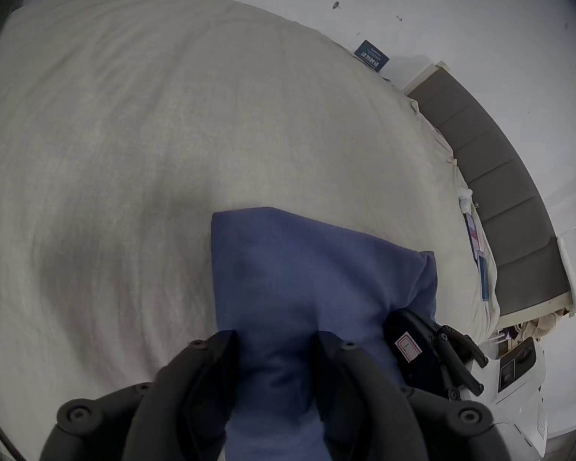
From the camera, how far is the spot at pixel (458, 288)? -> 13.1 inches
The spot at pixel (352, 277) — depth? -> 6.1 inches
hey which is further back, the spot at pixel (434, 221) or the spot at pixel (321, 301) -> The spot at pixel (434, 221)
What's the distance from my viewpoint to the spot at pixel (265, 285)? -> 4.8 inches
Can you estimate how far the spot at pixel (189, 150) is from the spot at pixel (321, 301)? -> 5.6 inches
